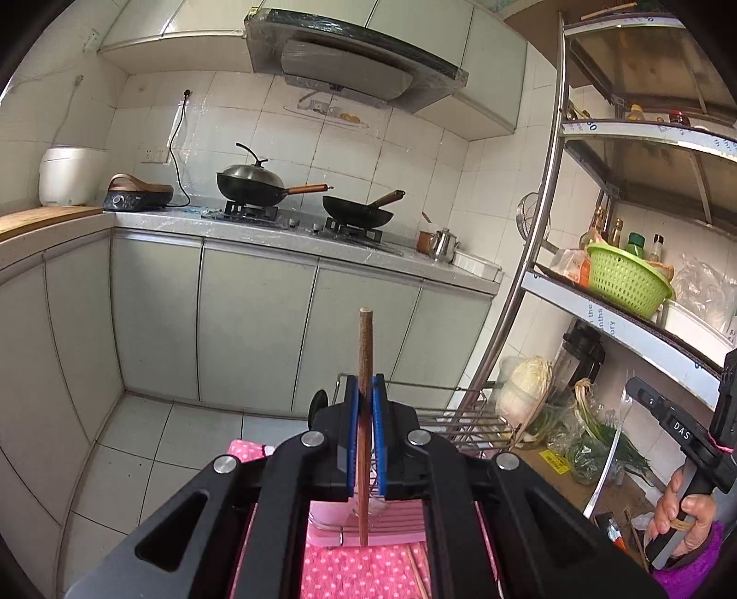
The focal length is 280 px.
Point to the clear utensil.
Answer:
(608, 452)

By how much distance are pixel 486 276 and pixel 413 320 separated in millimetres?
381

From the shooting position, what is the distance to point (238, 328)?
3.019 ft

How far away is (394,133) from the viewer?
130.5 cm

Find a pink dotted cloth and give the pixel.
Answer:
(350,572)

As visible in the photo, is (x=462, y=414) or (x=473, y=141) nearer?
(x=462, y=414)

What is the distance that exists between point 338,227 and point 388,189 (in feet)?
1.484

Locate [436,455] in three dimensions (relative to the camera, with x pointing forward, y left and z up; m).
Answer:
(0.070, -0.019, -0.040)

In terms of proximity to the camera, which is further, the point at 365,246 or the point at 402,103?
the point at 402,103

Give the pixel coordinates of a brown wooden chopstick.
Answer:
(365, 341)

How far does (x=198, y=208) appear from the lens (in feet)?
3.216

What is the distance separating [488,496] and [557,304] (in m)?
0.554

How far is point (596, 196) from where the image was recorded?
681 millimetres

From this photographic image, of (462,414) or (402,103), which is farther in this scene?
(402,103)

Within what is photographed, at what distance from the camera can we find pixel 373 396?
10.8cm

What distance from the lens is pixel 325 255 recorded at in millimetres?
904

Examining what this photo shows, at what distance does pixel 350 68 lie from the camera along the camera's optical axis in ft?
2.971

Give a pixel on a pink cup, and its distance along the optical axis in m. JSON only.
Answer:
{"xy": [330, 516], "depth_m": 0.286}

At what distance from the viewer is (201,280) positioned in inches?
32.24

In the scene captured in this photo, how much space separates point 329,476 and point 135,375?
1.248 m

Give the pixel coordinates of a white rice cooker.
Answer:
(69, 175)

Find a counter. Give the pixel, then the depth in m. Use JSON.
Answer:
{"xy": [258, 231], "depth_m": 0.812}

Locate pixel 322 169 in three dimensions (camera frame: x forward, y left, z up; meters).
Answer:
(1.293, 0.223, 0.720)
